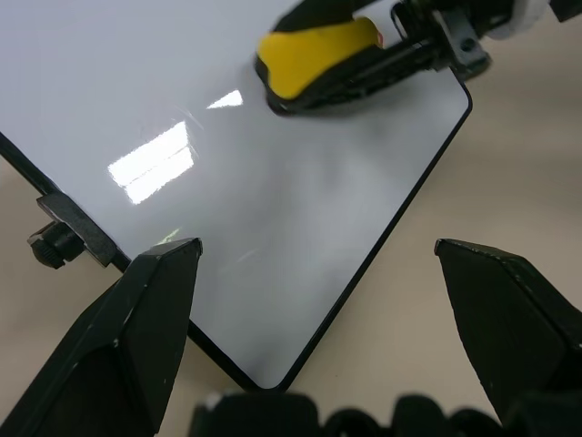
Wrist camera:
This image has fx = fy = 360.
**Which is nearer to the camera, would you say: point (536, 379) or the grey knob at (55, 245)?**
Point (536, 379)

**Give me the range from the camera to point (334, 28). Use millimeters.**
Roughly 174 mm

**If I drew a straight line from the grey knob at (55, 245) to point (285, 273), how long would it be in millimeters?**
Roughly 86 mm

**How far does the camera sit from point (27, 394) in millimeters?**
Roughly 53 mm

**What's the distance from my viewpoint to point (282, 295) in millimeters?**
Roughly 153 mm

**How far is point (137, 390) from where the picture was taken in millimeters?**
Roughly 63 mm

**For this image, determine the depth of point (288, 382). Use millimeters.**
Roughly 144 mm

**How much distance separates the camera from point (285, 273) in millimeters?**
Roughly 156 mm

